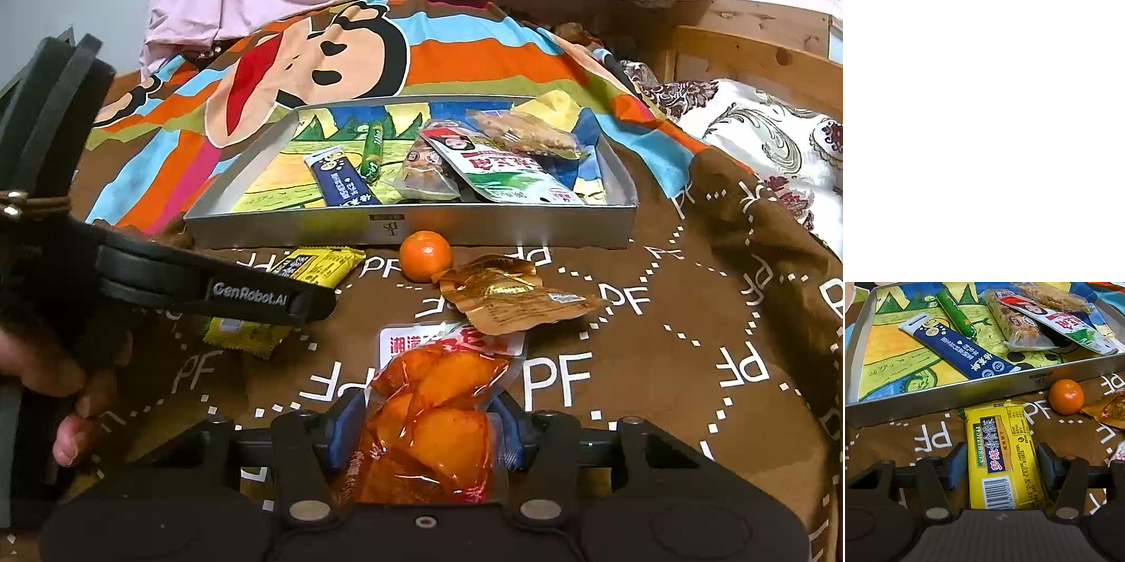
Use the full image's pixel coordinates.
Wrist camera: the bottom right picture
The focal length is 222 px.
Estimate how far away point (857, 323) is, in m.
0.23
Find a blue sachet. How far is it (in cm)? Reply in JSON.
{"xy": [956, 350], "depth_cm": 23.5}
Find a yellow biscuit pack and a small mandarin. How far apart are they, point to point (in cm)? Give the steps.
Yellow biscuit pack: pixel (1005, 457), depth ≈ 13.8 cm
Small mandarin: pixel (1066, 396), depth ≈ 19.5 cm
Offset in the image plane ≈ 6.9 cm
Depth offset = 19.5 − 13.8 = 5.7 cm
Straight-line distance = √(offset in the image plane² + depth offset²) = √(6.9² + 5.7²) = 8.9 cm
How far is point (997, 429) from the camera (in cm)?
15.4
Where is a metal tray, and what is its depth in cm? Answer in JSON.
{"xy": [953, 394], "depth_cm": 17.9}
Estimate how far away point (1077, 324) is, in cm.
24.8
